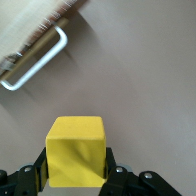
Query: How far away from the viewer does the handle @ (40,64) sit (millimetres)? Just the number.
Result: 309
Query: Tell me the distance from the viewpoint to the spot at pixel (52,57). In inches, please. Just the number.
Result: 17.6
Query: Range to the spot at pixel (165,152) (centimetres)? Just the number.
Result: 50.8
